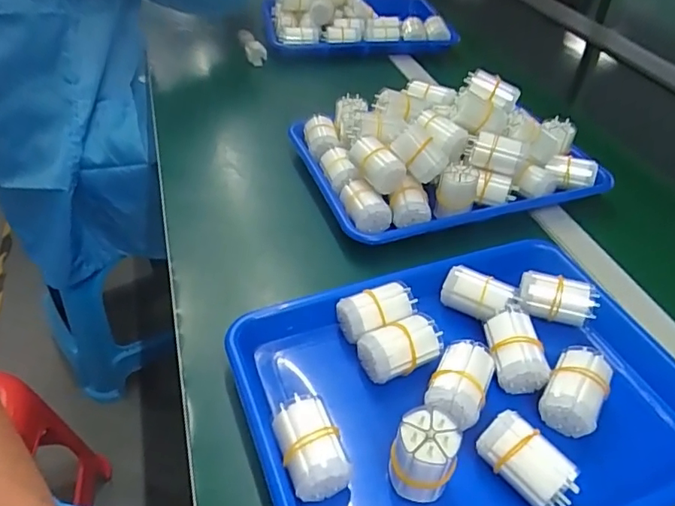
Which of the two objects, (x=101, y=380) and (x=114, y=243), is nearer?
(x=114, y=243)

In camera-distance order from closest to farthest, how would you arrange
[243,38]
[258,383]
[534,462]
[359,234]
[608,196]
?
1. [534,462]
2. [258,383]
3. [359,234]
4. [243,38]
5. [608,196]

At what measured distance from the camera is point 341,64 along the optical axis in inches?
35.63

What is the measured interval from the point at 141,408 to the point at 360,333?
3.209 ft

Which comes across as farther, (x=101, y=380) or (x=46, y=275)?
(x=101, y=380)

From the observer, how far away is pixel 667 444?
0.402m

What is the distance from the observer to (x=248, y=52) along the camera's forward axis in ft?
2.944

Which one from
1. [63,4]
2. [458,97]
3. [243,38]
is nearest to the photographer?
[458,97]

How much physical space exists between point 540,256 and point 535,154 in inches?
5.71

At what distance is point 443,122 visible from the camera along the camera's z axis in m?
0.601

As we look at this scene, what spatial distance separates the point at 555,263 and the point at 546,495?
0.243 meters

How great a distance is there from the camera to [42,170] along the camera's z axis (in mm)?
878

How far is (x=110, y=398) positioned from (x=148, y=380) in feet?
0.371

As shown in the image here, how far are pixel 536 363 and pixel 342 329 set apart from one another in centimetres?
15.7

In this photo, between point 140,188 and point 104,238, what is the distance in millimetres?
180

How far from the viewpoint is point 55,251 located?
0.989 metres

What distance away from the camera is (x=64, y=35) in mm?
824

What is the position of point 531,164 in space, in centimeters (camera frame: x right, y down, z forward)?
(22.3, -10.1, 60.8)

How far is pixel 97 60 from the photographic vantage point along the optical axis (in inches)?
33.44

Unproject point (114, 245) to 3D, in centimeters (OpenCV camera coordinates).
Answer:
(-43.6, -1.4, 103.8)

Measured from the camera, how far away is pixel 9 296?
1644 millimetres

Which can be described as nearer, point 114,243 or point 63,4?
point 63,4

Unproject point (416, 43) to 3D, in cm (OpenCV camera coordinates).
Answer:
(13.6, -36.2, 91.7)
